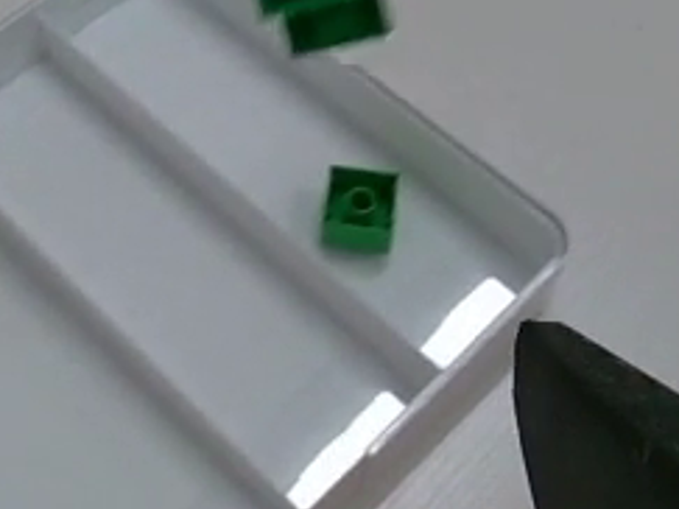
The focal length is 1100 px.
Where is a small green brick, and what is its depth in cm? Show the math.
Pixel: (359, 197)
Opposite edges: (355, 249), (365, 171)
Size in pixels = sqrt((365 - 355)^2 + (249 - 171)^2) = 79 px
Actual size ≈ 3.6 cm
Depth = focal length * actual size / size in pixels = 1100 * 3.6 / 79 = 50.1 cm
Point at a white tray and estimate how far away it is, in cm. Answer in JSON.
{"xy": [93, 197], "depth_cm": 50.9}
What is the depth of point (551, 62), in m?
0.56
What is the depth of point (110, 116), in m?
0.53
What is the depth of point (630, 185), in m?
0.52
